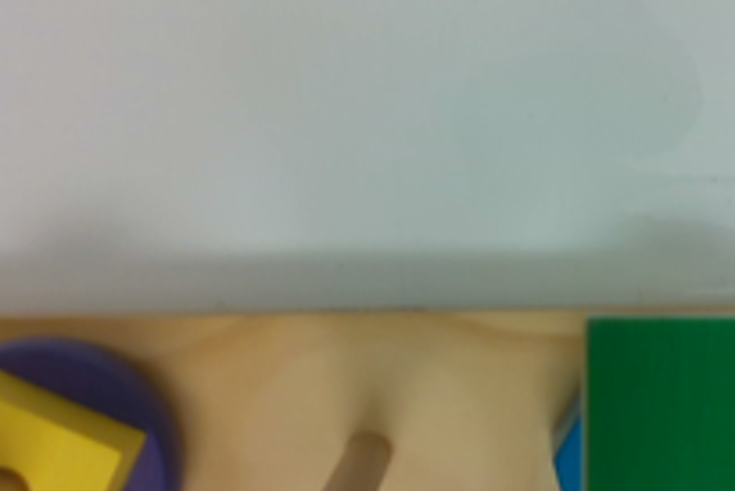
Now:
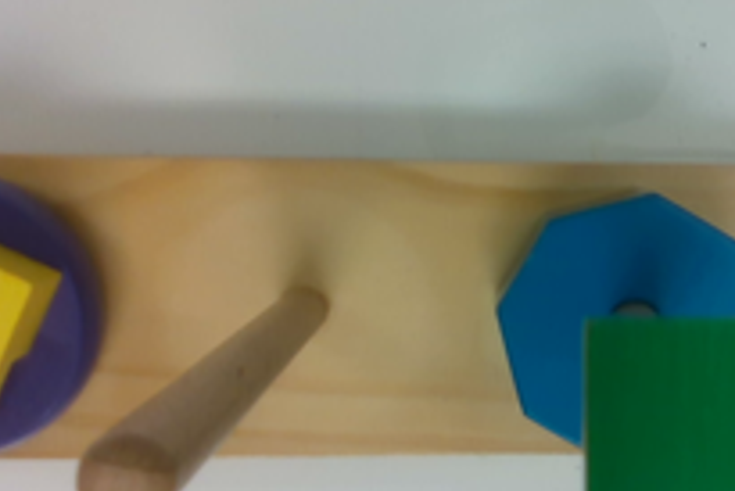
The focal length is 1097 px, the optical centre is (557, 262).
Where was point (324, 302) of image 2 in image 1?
[388, 448]
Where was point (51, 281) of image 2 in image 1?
[137, 443]
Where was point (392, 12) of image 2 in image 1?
[447, 167]
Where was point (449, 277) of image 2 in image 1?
[506, 420]
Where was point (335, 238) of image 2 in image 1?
[397, 386]
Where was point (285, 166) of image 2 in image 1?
[350, 320]
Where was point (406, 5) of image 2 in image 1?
[460, 160]
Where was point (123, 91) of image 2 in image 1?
[197, 249]
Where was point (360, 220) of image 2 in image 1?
[421, 368]
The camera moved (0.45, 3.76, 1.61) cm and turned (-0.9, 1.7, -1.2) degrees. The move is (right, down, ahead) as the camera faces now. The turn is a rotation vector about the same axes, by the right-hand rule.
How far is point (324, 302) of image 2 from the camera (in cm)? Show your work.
In image 1: (388, 448)
Lens distortion: small
With the camera's turn undone = (388, 448) rotated by (0.9, -1.7, 1.2) degrees = (351, 427)
Parallax in y = 427 - 302 = 125 px
Pixels from centre = 427 - 262 = 165 px
Depth = (focal length * move down - pixels from centre * move ahead) / parallax = (1097 * 3.76 - 165 * 1.61) / 125 = (4124.72 - 265.65) / 125 = 3859.07 / 125 = 30.9 cm
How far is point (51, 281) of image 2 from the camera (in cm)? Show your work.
In image 1: (137, 443)
Lens distortion: small
With the camera's turn undone = (137, 443) rotated by (0.9, -1.7, 1.2) degrees = (97, 418)
Parallax in y = 418 - 281 = 137 px
Pixels from centre = 418 - 262 = 156 px
Depth = (focal length * move down - pixels from centre * move ahead) / parallax = (1097 * 3.76 - 156 * 1.61) / 137 = (4124.72 - 251.16) / 137 = 3873.56 / 137 = 28.3 cm
